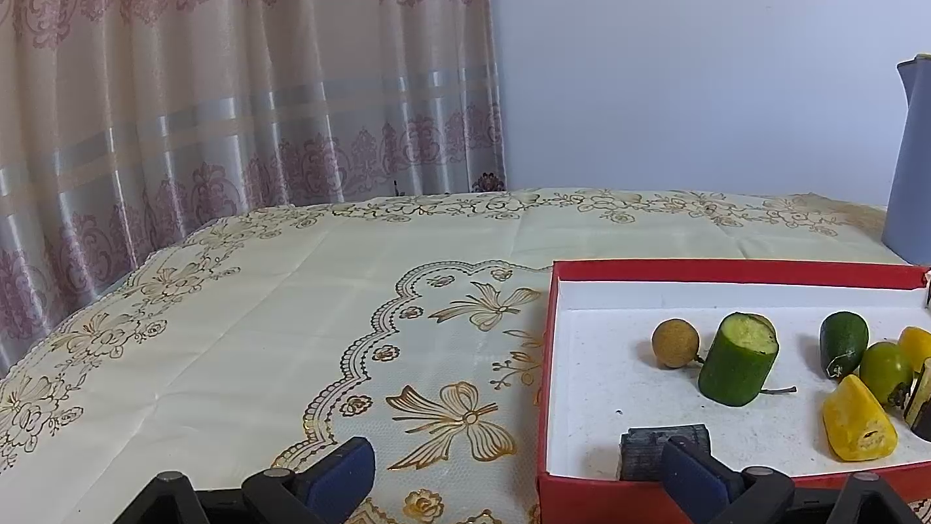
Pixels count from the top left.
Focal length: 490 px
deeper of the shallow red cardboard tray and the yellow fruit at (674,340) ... The yellow fruit.
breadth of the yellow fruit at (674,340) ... 1 in.
